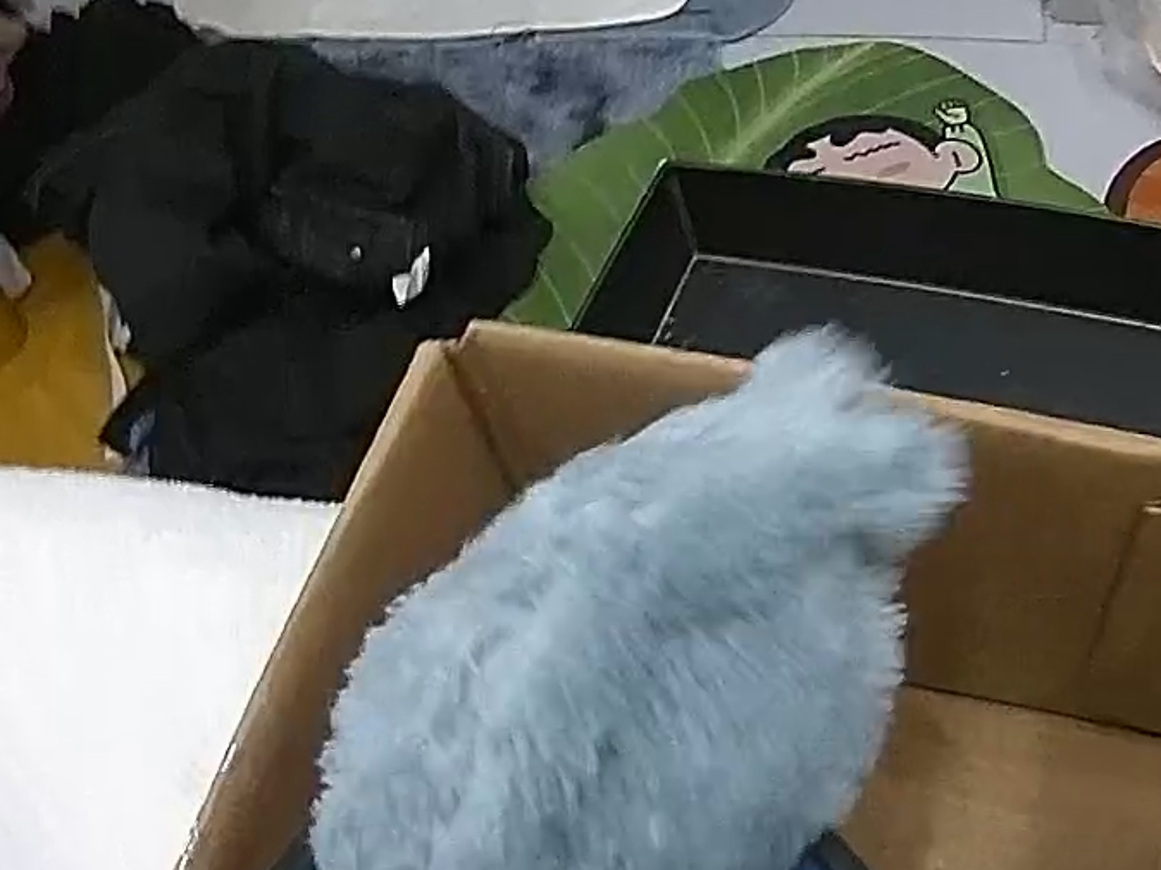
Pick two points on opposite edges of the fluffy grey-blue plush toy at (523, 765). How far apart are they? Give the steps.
Real size ≈ 5.0 cm
Opposite edges: (336, 699), (798, 864)
Size in pixels = √((798 − 336)² + (864 − 699)²) = 491 px
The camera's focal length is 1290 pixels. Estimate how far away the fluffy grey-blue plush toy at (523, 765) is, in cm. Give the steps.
Depth = focal length × real size ÷ size in pixels = 1290 × 5.0 ÷ 491 = 13.1 cm
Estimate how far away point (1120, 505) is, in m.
0.186
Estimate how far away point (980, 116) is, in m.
0.979
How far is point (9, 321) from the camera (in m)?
1.008
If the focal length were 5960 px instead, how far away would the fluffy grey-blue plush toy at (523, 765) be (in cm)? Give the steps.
Depth = focal length × real size ÷ size in pixels = 5960 × 5.0 ÷ 491 = 60.7 cm
